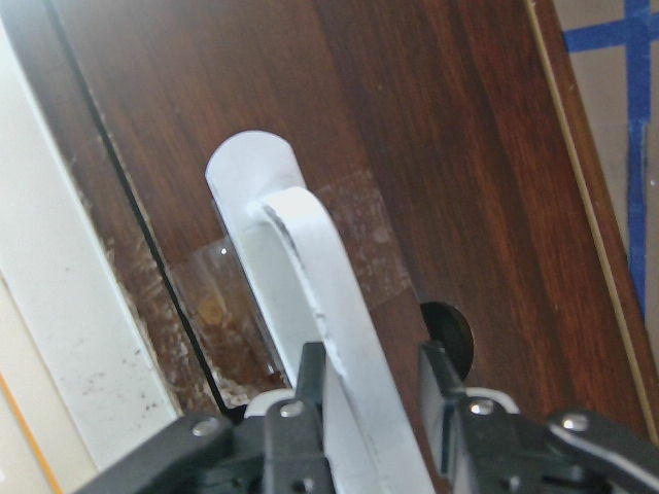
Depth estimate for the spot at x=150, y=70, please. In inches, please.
5.8 in
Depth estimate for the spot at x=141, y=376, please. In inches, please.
6.1 in
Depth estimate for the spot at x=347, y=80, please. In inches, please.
6.8 in
